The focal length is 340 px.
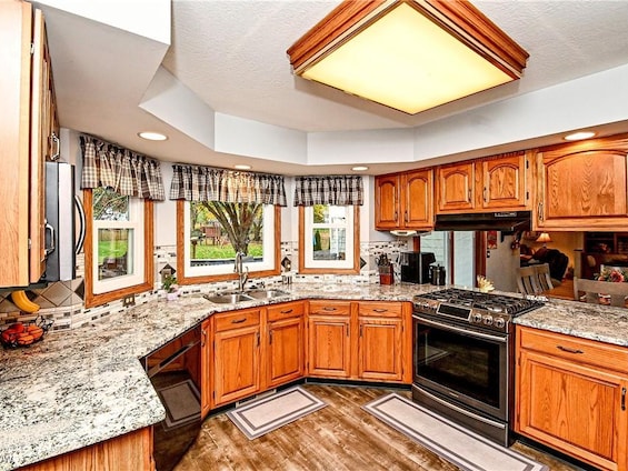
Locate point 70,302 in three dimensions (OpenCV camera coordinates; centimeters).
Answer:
(-157, 43, 217)

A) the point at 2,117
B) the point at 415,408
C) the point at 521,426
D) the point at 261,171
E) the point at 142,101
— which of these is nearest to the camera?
the point at 2,117

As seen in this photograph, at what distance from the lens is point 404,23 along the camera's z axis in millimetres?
1314

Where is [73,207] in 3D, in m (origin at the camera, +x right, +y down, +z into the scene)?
(-0.85, -0.10, 1.20)

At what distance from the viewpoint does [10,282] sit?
3.21 ft

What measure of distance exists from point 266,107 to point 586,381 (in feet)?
8.87

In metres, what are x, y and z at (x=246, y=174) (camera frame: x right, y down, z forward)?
(-0.69, -0.62, 3.47)

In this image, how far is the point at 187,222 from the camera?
10.7 feet

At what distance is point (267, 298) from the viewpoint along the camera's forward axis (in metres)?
3.12

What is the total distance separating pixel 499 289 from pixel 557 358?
1098mm

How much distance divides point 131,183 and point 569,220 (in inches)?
128

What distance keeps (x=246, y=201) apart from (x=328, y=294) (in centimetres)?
125

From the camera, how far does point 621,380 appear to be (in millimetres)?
1947

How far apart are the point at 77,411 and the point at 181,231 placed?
217cm

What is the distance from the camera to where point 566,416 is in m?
2.15

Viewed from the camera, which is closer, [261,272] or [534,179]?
[534,179]

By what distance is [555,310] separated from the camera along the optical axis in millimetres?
2530

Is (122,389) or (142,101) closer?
(122,389)

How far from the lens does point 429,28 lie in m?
1.34

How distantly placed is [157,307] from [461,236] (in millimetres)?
2988

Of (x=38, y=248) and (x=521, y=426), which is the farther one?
(x=521, y=426)

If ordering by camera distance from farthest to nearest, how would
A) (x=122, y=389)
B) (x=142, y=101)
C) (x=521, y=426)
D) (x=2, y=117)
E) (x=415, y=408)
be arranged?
(x=415, y=408) → (x=521, y=426) → (x=142, y=101) → (x=122, y=389) → (x=2, y=117)

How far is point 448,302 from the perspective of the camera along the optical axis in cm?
274
